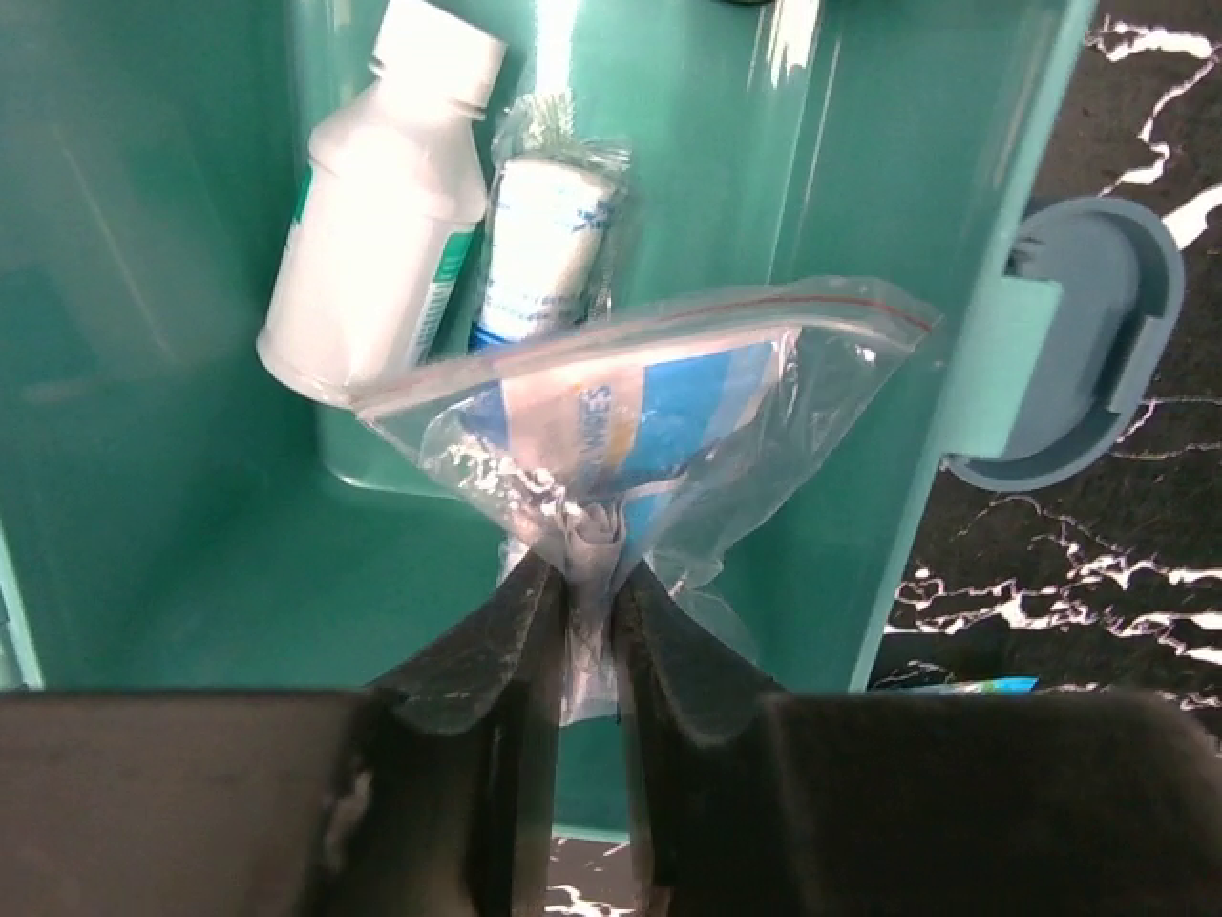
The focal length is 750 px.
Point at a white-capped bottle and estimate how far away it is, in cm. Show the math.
Location: (392, 201)
Edge pixels: (304, 184), (475, 227)
Size in pixels = √((475 - 304)² + (227 - 184)²) = 176 px
Physical size ≈ 4.1 cm
Distance from the camera = focal length · physical size / size in pixels = 750 · 4.1 / 176 = 17.5 cm
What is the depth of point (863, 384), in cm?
12.2
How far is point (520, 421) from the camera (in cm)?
12.7
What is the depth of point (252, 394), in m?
0.21
